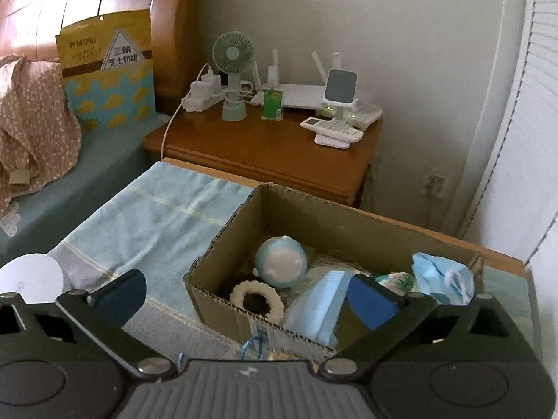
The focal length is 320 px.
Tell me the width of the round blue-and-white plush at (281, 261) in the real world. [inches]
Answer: 2
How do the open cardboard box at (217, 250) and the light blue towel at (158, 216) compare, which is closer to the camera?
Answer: open cardboard box
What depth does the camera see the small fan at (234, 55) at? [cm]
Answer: 67
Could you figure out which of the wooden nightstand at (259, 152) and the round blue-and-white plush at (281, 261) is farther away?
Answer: wooden nightstand
